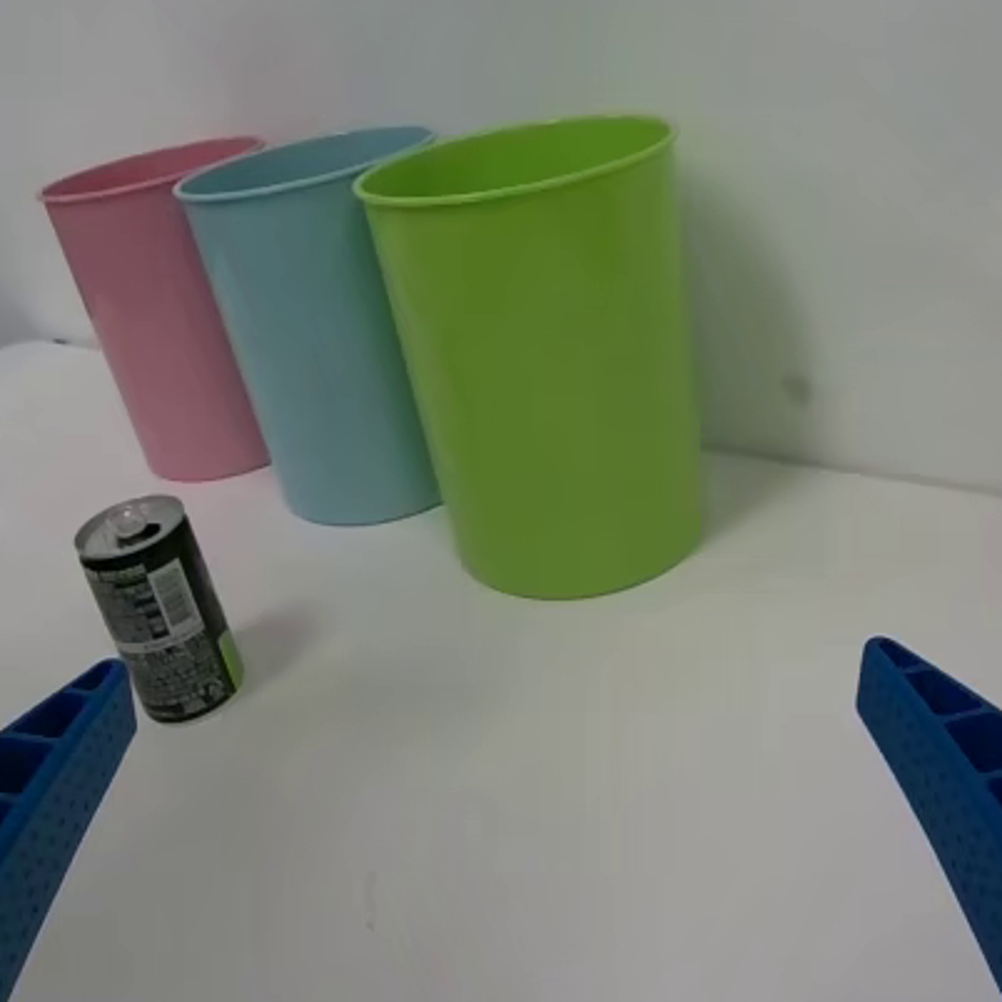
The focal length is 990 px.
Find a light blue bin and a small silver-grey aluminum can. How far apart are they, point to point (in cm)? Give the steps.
Light blue bin: pixel (325, 322), depth ≈ 56.6 cm
Small silver-grey aluminum can: pixel (163, 606), depth ≈ 45.8 cm
Difference across the image ≈ 15.3 cm
Depth difference = 56.6 − 45.8 = 10.8 cm
Total distance = √(difference across the image² + depth difference²) = √(15.3² + 10.8²) = 18.7 cm
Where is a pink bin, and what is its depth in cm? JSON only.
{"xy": [158, 307], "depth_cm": 66.2}
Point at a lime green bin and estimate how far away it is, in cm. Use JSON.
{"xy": [552, 355], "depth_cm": 45.7}
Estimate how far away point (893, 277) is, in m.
0.519
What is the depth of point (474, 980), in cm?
33.6
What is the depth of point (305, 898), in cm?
37.8
